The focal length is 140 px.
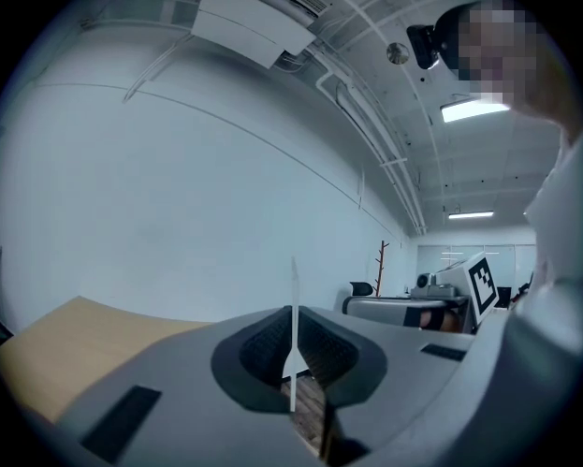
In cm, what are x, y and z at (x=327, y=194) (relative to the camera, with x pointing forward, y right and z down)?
(138.2, 35.9, -40.0)

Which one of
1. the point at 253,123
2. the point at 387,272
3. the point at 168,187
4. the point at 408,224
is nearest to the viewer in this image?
the point at 168,187

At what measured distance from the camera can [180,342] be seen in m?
0.057

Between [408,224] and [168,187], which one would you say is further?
[408,224]

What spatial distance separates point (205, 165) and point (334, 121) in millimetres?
1741

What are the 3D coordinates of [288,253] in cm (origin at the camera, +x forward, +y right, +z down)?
(109.6, -2.2, 15.4)

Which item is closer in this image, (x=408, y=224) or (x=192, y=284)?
(x=192, y=284)

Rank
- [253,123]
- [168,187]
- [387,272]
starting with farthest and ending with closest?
1. [387,272]
2. [253,123]
3. [168,187]

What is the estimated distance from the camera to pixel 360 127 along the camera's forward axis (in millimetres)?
1210

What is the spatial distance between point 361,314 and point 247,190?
95.3 cm

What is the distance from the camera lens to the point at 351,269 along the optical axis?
162.0 cm

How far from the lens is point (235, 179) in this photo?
0.866 metres

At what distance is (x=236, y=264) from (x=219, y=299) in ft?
0.812

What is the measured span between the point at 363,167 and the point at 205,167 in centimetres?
208.6

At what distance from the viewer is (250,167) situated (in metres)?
0.925

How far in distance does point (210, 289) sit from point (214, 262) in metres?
0.172

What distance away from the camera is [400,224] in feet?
10.167

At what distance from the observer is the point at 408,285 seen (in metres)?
3.577

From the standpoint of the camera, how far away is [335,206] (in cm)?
145.4

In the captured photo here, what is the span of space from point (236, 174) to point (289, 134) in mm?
667

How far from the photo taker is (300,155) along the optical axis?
3.917 feet

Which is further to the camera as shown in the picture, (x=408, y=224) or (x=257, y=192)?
(x=408, y=224)

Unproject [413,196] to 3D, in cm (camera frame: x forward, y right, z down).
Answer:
(200.5, 214.1, -67.2)
